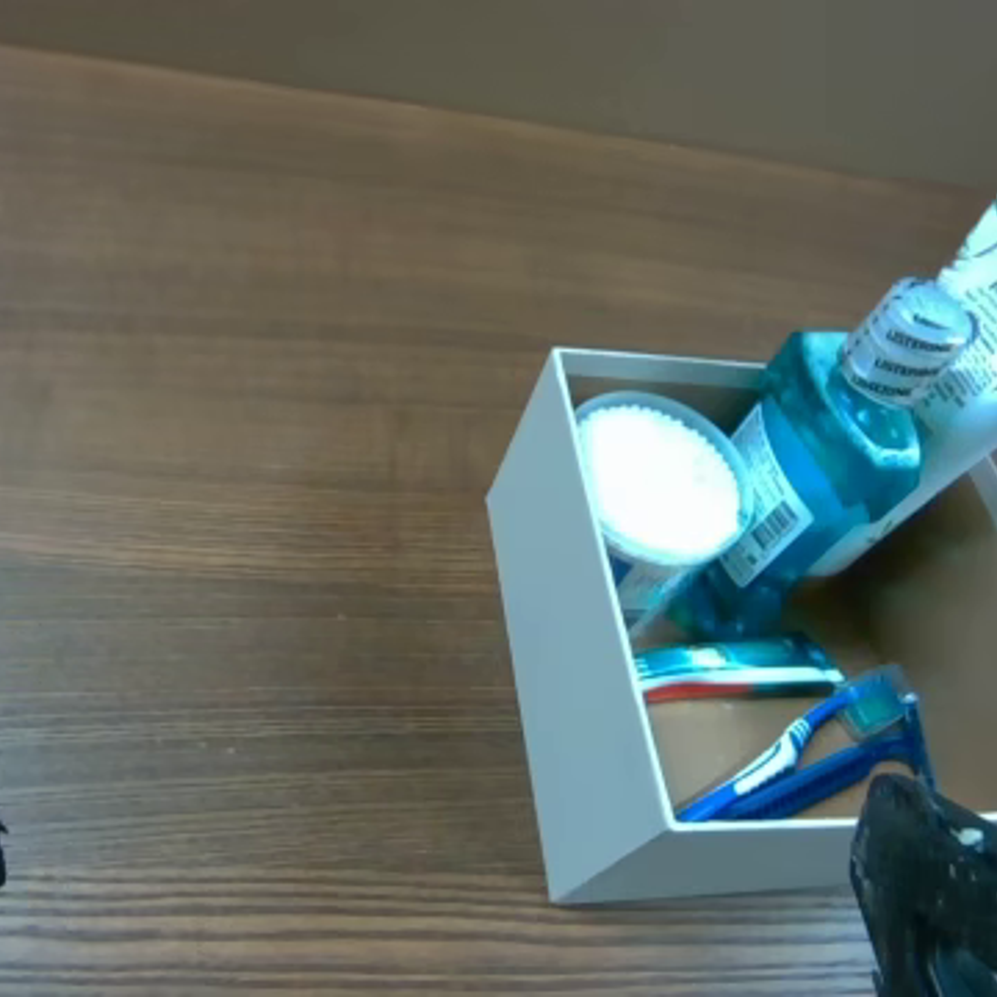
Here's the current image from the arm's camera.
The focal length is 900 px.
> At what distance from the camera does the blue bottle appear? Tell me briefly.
Approximately 31.9 centimeters.
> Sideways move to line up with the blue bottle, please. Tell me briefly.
Around 14.4 centimeters to the right.
